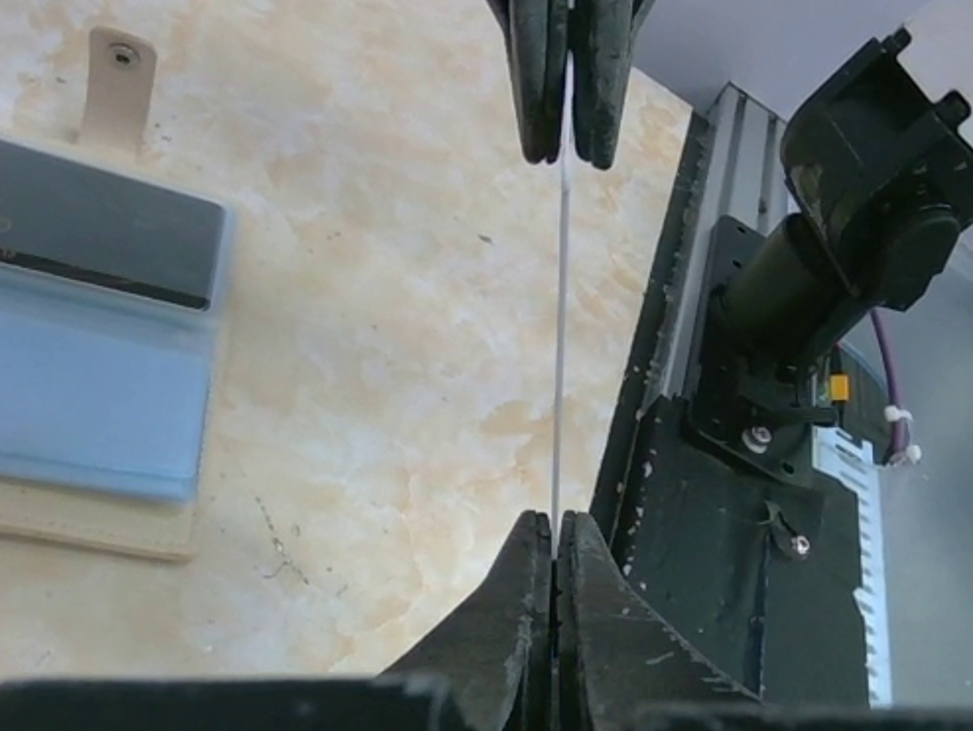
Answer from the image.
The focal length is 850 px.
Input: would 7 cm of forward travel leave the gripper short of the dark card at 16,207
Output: Yes.
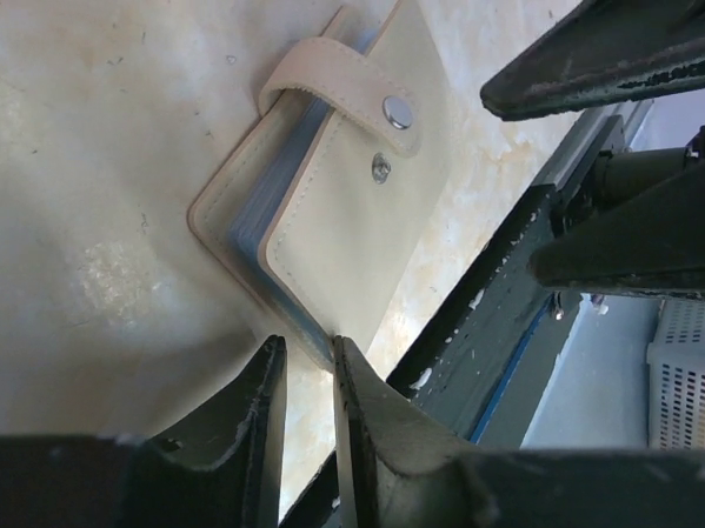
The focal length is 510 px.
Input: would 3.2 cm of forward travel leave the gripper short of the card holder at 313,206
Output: No.
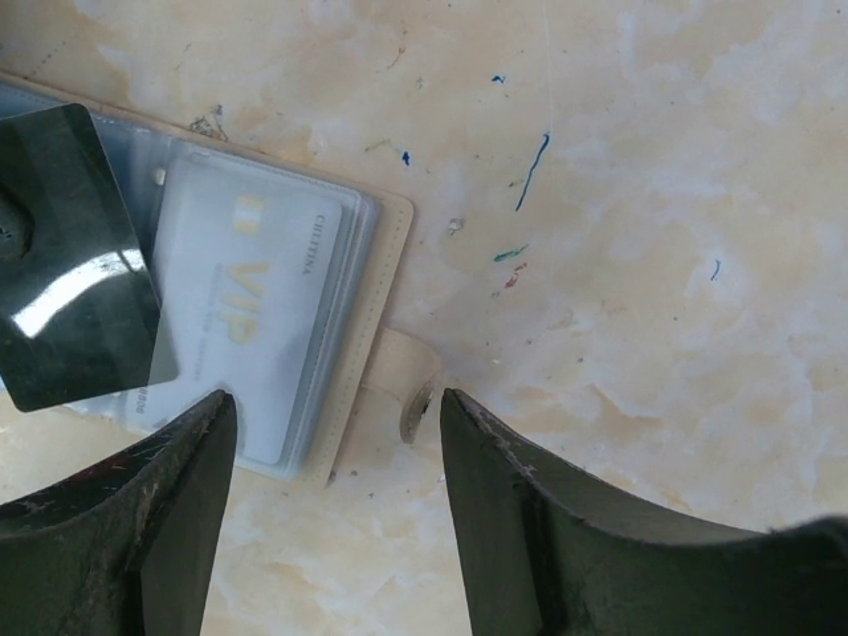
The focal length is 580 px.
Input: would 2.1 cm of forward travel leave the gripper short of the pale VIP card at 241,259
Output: Yes.
